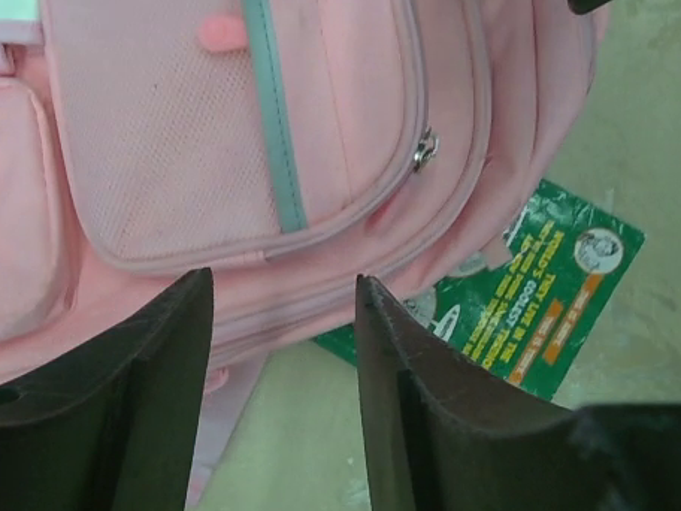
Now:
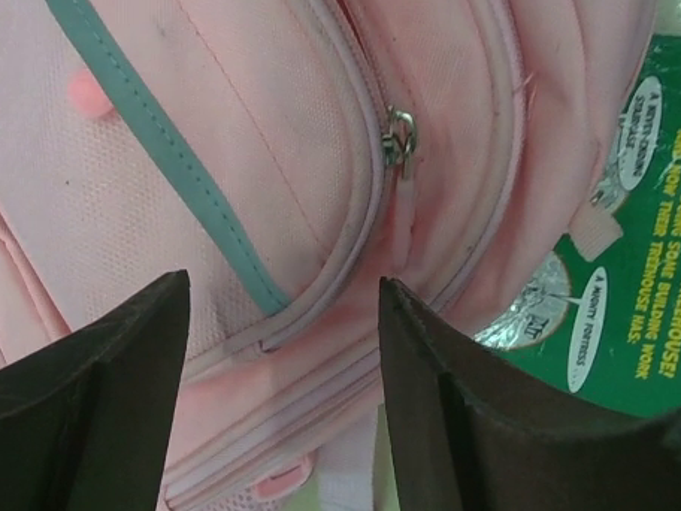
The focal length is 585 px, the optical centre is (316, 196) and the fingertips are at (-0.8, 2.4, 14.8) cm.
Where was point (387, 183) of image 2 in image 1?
[408, 171]
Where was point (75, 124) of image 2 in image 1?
[186, 47]
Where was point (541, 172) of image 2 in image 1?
[477, 212]
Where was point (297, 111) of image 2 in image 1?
[372, 106]
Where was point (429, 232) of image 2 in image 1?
[398, 221]
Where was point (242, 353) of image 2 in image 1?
[245, 255]
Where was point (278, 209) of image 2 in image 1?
[329, 161]
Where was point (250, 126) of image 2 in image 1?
[330, 103]
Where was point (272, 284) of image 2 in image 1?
[301, 209]
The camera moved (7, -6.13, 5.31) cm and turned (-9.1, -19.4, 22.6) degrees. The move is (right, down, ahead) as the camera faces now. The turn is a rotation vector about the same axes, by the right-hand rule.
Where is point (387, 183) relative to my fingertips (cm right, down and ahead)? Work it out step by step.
Same point in image 1: (408, 171)
Lens distortion: small
Without the rotation = (408, 171) rotated by (9.1, 19.4, -22.6) degrees = (592, -12)
Parallax in x = 592 - 387 = 205 px
Pixels from centre = 592 - 316 = 276 px
Depth = (focal length · move right - pixels from centre · move ahead) / parallax = (585 · 7 - 276 · 5.31) / 205 = (4095 - 1465.56) / 205 = 2629.44 / 205 = 12.8 cm
Right of the camera = (x - centre x) · depth / focal length = (387 - 316) · 12.8 / 585 = 1.6 cm
Down from the camera = (y - centre y) · depth / focal length = (183 - 196) · 12.8 / 585 = -0.3 cm
Offset = (right, down, depth) - fingertips = (1.6, -0.3, 12.8) - (-0.8, 2.4, 14.8) = (2.4, -2.7, -2.0) cm
If I closed now, would that point be between the fingertips? no
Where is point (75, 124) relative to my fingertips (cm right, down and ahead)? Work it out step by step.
Same point in image 1: (186, 47)
Lens distortion: small
Without the rotation = (186, 47) rotated by (9.1, 19.4, -22.6) degrees = (314, -24)
Parallax in x = 314 - 75 = 239 px
Pixels from centre = 314 - 316 = -2 px
Depth = (focal length · move right - pixels from centre · move ahead) / parallax = (585 · 7 - (-2) · 5.31) / 239 = (4095 - (-10.62)) / 239 = 4105.62 / 239 = 17.2 cm
Right of the camera = (x - centre x) · depth / focal length = (75 - 316) · 17.2 / 585 = -7.1 cm
Down from the camera = (y - centre y) · depth / focal length = (124 - 196) · 17.2 / 585 = -2.1 cm
Offset = (right, down, depth) - fingertips = (-7.1, -2.1, 17.2) - (-0.8, 2.4, 14.8) = (-6.3, -4.5, 2.4) cm
If I closed now, would that point be between the fingertips? no
